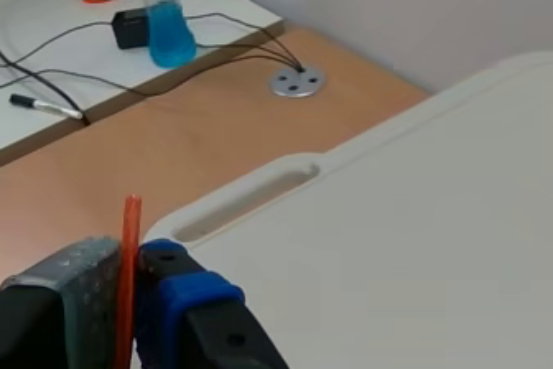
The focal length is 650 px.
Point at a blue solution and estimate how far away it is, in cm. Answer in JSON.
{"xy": [173, 46], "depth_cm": 92.9}
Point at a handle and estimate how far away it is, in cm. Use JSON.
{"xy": [290, 172], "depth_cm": 42.3}
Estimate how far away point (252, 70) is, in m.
0.917
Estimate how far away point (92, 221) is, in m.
0.751
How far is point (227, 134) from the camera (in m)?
0.824
